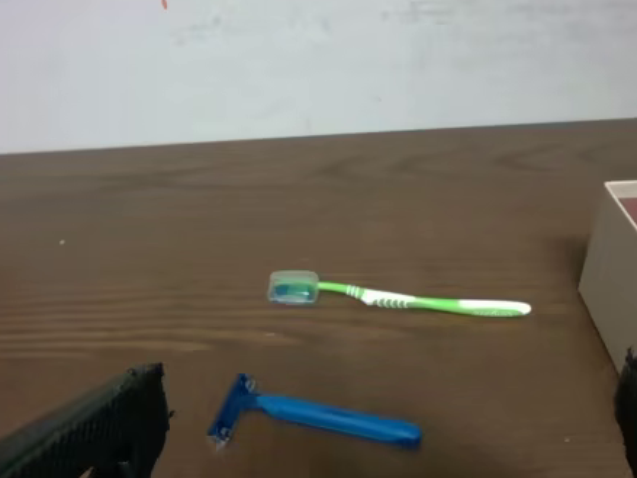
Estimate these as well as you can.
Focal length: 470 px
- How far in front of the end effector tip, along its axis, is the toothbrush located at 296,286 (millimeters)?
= 215
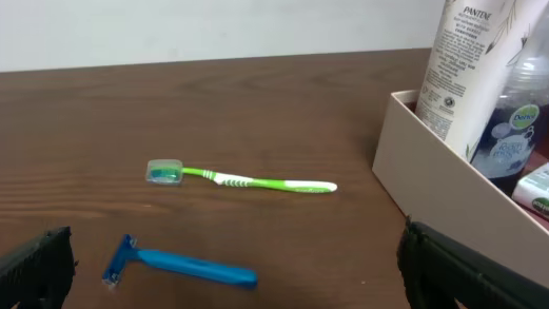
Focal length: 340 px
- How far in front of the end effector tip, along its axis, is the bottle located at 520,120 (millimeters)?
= 179
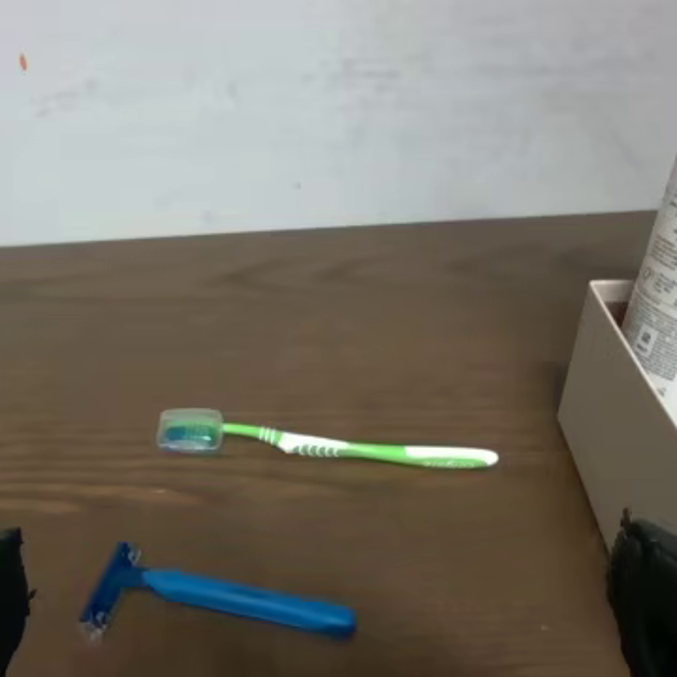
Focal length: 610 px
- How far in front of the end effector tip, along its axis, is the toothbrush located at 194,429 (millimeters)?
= 217
